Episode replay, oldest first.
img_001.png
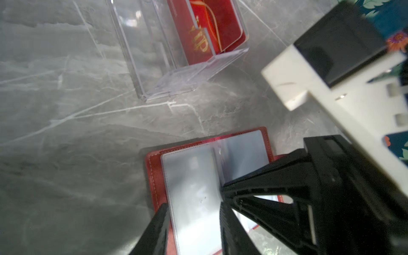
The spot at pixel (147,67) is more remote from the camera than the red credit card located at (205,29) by 2.8 cm.
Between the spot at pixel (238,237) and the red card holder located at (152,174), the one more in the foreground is the spot at pixel (238,237).
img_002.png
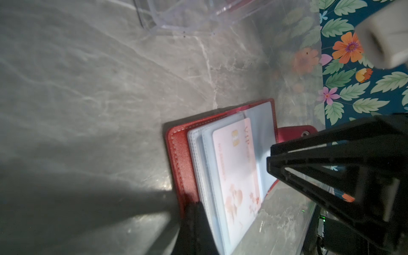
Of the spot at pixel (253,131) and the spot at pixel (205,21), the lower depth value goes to the spot at pixel (205,21).
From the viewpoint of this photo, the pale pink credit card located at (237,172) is 12.4 cm away.
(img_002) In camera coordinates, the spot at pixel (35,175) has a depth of 5.4 cm.
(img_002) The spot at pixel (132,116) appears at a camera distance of 7.7 cm.
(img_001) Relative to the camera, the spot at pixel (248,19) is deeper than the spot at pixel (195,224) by 9.1 cm.
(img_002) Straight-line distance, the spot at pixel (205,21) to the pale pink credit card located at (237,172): 12.0 cm.
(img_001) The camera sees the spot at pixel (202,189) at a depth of 14.9 cm.
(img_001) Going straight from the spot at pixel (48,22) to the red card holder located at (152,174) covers 15.0 cm.
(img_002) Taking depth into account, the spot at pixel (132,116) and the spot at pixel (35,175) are 4.2 cm apart.
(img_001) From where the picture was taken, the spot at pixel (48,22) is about 12.0 cm away.
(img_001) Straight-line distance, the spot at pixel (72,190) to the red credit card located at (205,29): 16.0 cm.
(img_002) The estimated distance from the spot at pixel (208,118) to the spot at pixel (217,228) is 7.9 cm.
